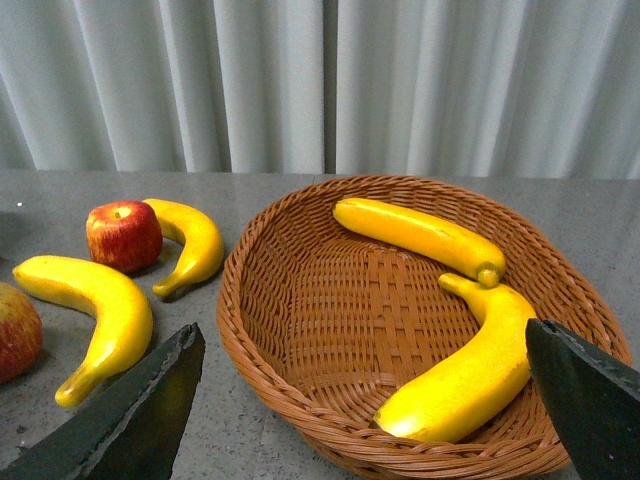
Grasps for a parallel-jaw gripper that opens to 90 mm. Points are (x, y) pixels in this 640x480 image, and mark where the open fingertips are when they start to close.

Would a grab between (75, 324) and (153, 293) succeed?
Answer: Yes

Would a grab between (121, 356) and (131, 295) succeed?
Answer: No

